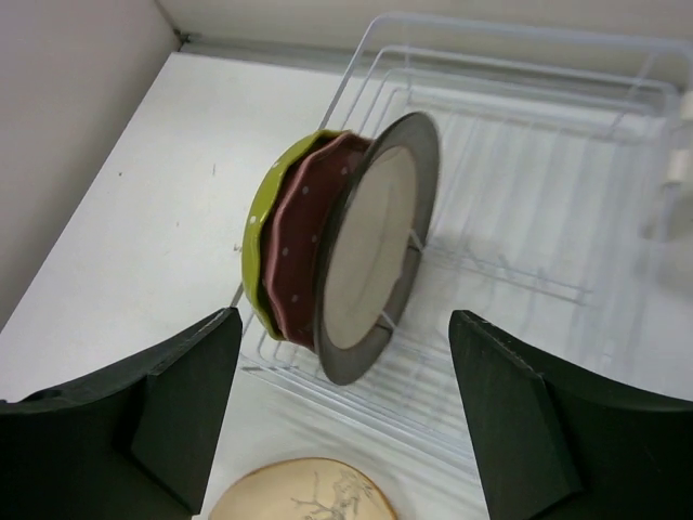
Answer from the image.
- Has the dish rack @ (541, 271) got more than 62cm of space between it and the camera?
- nope
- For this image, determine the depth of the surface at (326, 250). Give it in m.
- Maybe 0.261m.
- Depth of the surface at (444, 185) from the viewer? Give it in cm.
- 49.7cm, roughly.
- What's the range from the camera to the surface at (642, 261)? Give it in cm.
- 41.7cm.
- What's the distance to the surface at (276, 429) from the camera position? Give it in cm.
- I'd estimate 43.9cm.
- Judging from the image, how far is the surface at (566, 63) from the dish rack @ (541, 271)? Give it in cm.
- roughly 26.3cm
